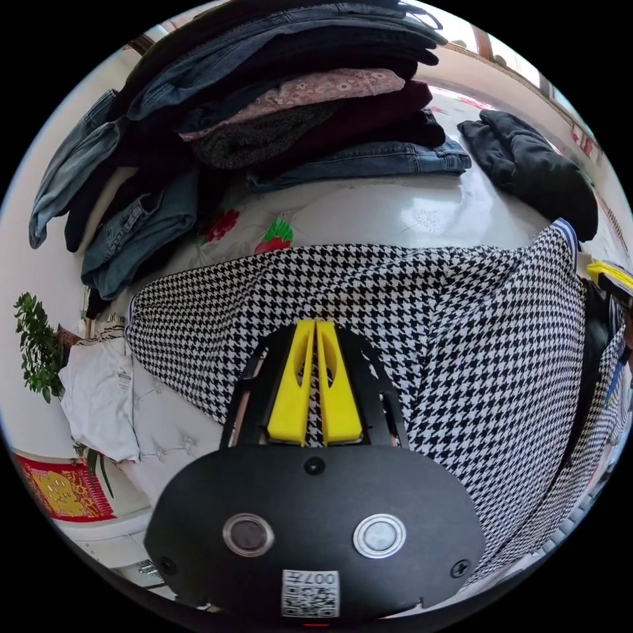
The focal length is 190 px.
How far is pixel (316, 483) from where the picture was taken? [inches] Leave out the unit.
1.6
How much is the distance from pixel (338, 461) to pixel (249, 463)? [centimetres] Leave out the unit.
2.7
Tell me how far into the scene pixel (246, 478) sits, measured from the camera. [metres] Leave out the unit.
0.041
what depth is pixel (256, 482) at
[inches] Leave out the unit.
1.6
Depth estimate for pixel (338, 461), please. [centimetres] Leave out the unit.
4.7
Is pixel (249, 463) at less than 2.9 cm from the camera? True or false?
false
